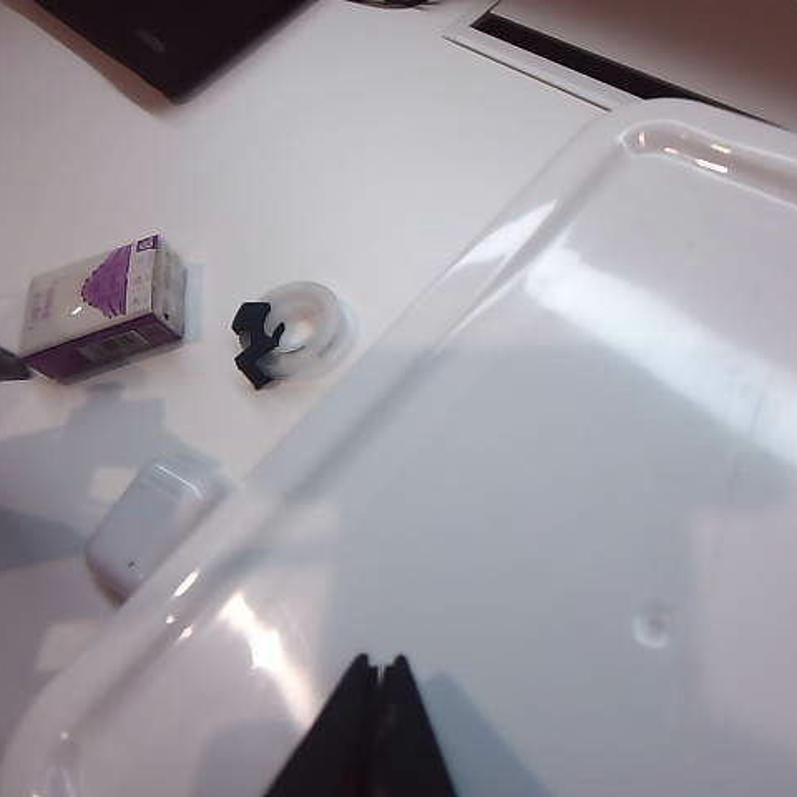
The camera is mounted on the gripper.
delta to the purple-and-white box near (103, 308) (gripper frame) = left 17.0 cm / down 7.7 cm / forward 27.6 cm
